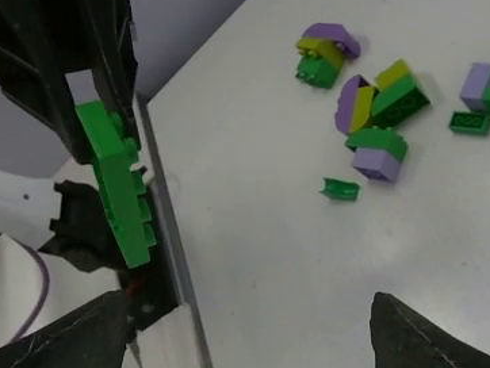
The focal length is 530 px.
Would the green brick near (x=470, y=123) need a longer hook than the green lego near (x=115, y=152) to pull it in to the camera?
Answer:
yes
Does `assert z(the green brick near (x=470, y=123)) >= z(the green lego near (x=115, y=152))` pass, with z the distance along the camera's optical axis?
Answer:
yes
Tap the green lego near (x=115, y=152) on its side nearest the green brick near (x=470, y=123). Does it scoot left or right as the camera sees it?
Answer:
left
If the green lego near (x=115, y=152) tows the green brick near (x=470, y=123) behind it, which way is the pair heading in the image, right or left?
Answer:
left
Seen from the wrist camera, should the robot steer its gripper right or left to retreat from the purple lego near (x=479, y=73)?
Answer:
left
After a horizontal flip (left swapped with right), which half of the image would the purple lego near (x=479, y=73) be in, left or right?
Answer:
left
